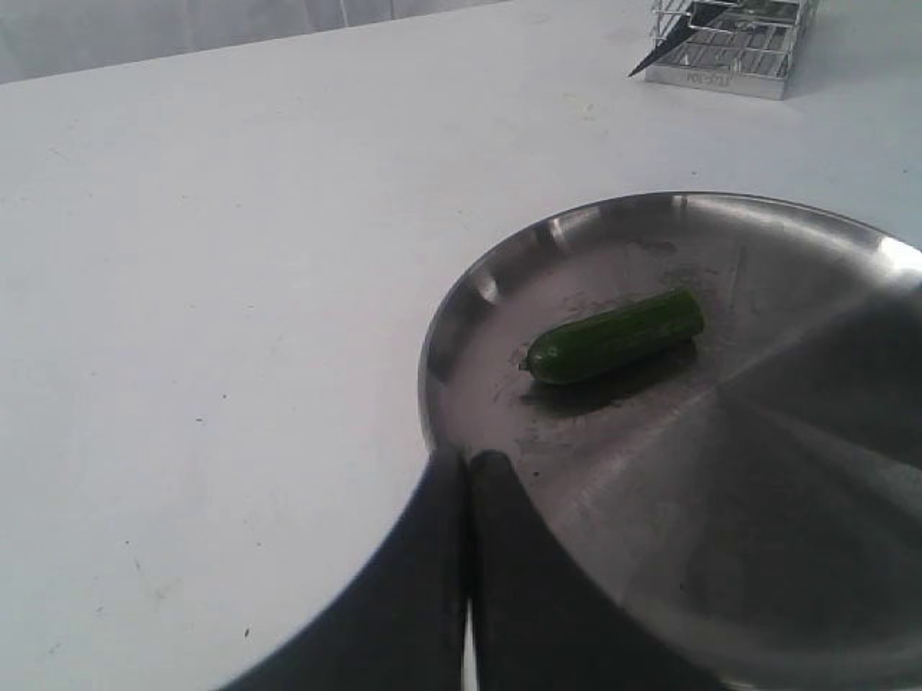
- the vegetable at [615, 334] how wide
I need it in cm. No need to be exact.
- 3 cm
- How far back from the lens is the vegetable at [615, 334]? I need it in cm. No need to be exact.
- 31 cm
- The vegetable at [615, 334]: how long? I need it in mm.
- 86 mm
